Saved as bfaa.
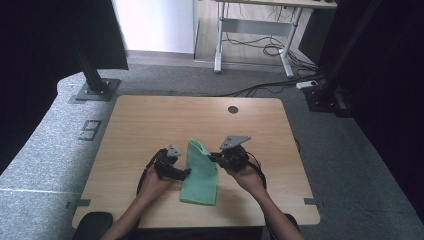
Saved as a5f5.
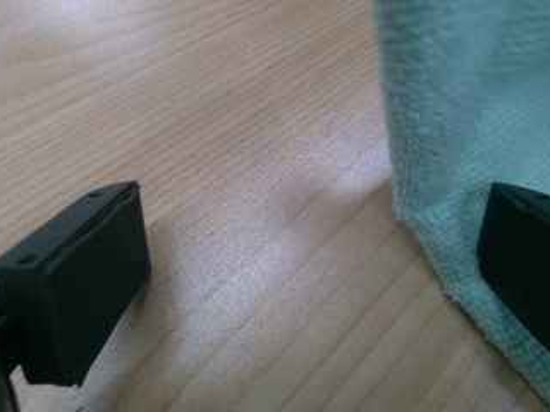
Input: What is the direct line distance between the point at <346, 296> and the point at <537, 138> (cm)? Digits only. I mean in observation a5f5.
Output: 6.8
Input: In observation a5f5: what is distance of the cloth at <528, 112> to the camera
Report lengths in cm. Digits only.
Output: 10.1
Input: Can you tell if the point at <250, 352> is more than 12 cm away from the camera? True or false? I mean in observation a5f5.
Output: false
